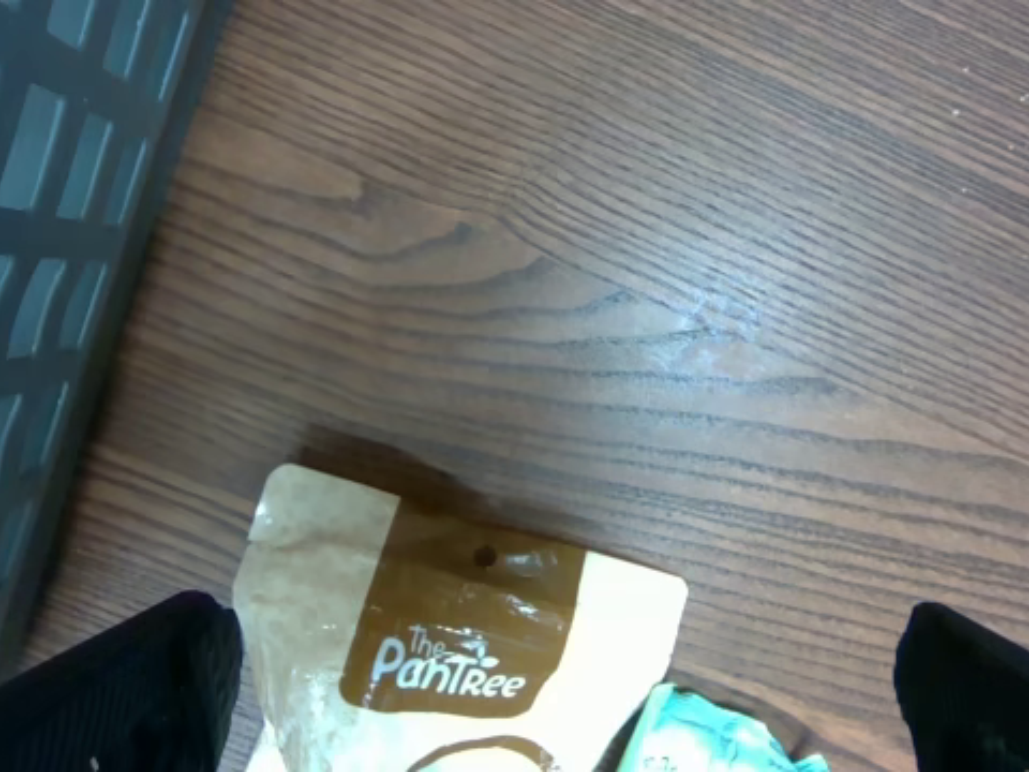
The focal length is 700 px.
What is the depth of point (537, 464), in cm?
25.6
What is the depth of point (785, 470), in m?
0.263
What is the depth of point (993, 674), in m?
0.075
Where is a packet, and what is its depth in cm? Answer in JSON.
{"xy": [459, 642], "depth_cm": 22.8}
